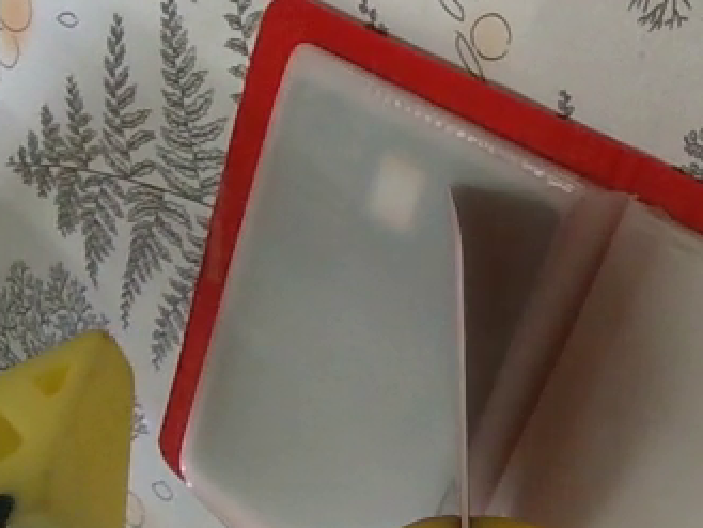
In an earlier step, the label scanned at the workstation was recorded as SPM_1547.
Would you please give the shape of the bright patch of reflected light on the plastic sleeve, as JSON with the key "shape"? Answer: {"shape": "roughly rectangular"}
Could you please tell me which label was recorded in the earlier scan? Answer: SPM_1547
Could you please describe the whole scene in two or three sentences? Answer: An open red-edged holder with clear plastic sleeves lies on a pale surface printed with dark fern-like leaves and other plants. One of the sleeves is standing partly upright near the middle. Parts of yellow gripper fingers show at the left and bottom edges of the photo.
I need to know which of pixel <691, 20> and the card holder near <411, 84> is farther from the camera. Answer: the card holder near <411, 84>
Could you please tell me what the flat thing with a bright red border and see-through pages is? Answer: It appears to be an open card holder or small booklet with clear plastic sleeves.
